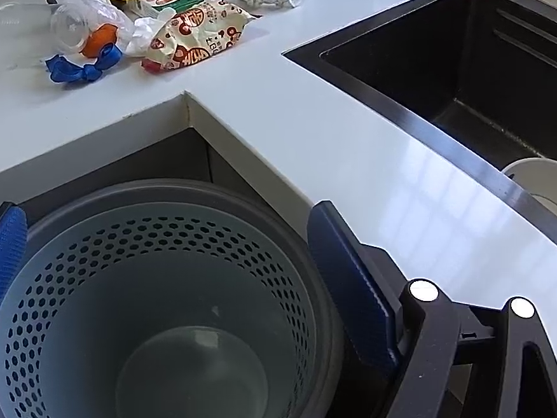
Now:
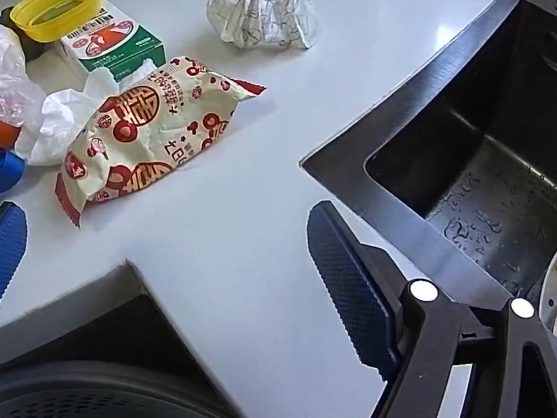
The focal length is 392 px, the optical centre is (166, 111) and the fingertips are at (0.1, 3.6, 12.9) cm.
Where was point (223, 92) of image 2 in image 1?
[238, 15]
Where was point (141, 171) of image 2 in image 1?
[193, 53]
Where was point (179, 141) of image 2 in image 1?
[214, 39]
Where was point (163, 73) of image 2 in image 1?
[205, 3]
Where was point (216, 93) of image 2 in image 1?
[234, 15]
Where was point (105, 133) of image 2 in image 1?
[174, 29]
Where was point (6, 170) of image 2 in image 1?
[111, 55]
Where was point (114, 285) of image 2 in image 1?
[177, 109]
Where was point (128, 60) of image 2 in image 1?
[183, 6]
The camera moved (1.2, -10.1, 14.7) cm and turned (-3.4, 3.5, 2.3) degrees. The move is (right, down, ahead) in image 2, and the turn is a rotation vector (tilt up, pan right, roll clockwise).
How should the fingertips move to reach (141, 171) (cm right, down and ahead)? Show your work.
In image 1: (193, 53)
Lens distortion: small
Without the rotation = (193, 53) rotated by (3.4, -3.5, -2.3) degrees = (166, 29)
Shift in y = 29 - 171 = -142 px
Pixels from centre = 29 - 111 = -82 px
Depth = (focal length * move down - pixels from centre * move ahead) / shift = (392 * (-10.1) - (-82) * 14.7) / (-142) = (-3959.2 - (-1205.4)) / (-142) = -2753.8 / (-142) = 19.4 cm
Right of the camera = (x - centre x) * depth / focal length = (141 - 166) * 19.4 / 392 = -1.2 cm
Down from the camera = (y - centre y) * depth / focal length = (171 - 111) * 19.4 / 392 = 3.0 cm
Offset = (right, down, depth) - fingertips = (-1.2, 3.0, 19.4) - (0.1, 3.6, 12.9) = (-1.3, -0.6, 6.5) cm
Would the fingertips close on that exact spot? no
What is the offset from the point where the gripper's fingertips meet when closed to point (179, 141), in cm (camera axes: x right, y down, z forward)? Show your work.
In image 1: (214, 39)
Lens distortion: small
Without the rotation = (214, 39) rotated by (3.4, -3.5, -2.3) degrees = (187, 14)
Shift in y = 14 - 141 = -127 px
Pixels from centre = 14 - 111 = -97 px
Depth = (focal length * move down - pixels from centre * move ahead) / shift = (392 * (-10.1) - (-97) * 14.7) / (-127) = (-3959.2 - (-1425.9)) / (-127) = -2533.3 / (-127) = 19.9 cm
Right of the camera = (x - centre x) * depth / focal length = (179 - 166) * 19.9 / 392 = 0.7 cm
Down from the camera = (y - centre y) * depth / focal length = (141 - 111) * 19.9 / 392 = 1.5 cm
Offset = (right, down, depth) - fingertips = (0.7, 1.5, 19.9) - (0.1, 3.6, 12.9) = (0.6, -2.1, 7.0) cm
Would the fingertips close on that exact spot? no
